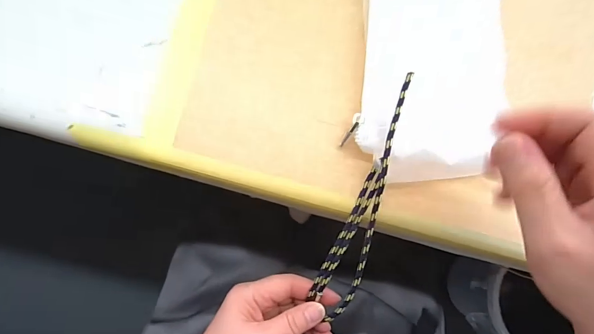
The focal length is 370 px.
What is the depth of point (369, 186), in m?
0.286
